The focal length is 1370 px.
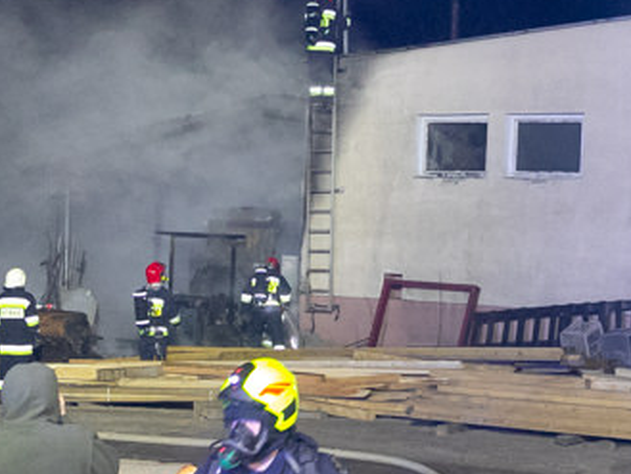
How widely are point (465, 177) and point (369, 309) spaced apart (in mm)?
2483

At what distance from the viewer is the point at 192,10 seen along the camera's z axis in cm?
2088

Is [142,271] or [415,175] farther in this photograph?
[142,271]

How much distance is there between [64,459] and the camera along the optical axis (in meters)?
4.72

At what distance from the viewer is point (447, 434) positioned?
1361cm

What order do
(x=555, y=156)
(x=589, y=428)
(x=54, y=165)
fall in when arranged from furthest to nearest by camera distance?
(x=54, y=165) → (x=555, y=156) → (x=589, y=428)

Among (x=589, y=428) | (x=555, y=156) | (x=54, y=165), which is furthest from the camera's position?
(x=54, y=165)

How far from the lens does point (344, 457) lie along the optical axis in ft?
39.6

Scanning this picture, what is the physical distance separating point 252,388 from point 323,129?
16.4m

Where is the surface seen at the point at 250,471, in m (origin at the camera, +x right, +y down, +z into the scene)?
(-0.20, 0.74, 4.35)

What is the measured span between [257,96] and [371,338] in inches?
179

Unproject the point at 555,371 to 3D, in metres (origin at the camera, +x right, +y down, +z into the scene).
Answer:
(2.61, 1.46, 14.86)

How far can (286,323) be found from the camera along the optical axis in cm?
1856

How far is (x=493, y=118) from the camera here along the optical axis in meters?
19.0

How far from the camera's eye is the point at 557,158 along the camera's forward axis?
1865 centimetres

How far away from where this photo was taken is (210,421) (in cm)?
1460

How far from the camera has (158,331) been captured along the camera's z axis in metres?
16.5

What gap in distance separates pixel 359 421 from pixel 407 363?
917 mm

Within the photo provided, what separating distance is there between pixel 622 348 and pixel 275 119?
8.48 meters

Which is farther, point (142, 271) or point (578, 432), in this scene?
point (142, 271)

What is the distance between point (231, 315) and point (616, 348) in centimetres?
748

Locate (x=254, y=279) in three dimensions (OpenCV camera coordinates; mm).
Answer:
(-765, 527, 17179)

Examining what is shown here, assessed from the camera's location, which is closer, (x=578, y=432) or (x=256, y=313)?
(x=578, y=432)
